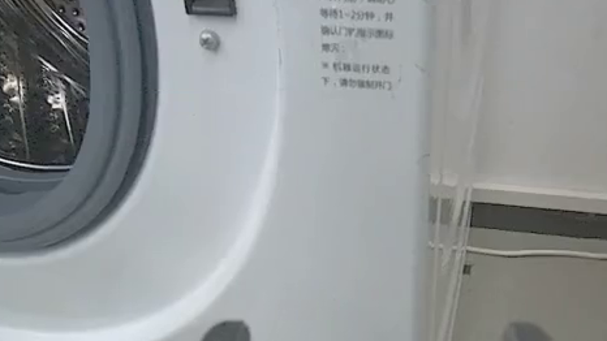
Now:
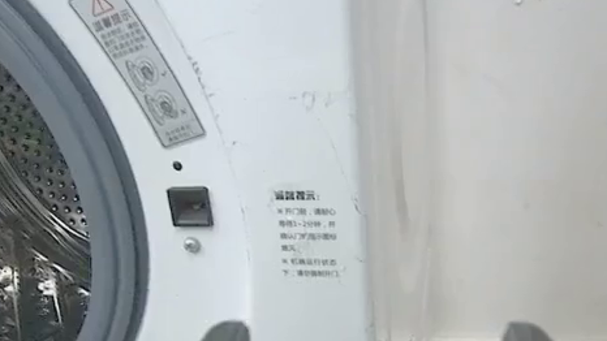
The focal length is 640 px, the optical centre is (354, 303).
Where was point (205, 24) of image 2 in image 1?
out of view
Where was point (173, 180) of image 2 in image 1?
out of view
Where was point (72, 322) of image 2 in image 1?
[79, 139]
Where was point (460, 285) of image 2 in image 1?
[508, 125]
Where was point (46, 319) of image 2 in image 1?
[56, 136]
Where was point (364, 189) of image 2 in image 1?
out of view
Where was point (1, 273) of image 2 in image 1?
[6, 83]
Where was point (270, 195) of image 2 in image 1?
out of view
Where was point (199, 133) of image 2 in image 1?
out of view
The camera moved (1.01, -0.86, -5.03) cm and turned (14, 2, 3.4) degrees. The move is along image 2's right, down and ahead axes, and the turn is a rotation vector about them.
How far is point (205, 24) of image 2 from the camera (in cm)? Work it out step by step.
Same point in image 1: out of view, so can't triangulate
Estimated depth ≈ 27.5 cm
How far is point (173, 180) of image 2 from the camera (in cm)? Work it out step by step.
Same point in image 1: out of view, so can't triangulate
Estimated depth ≈ 33.4 cm
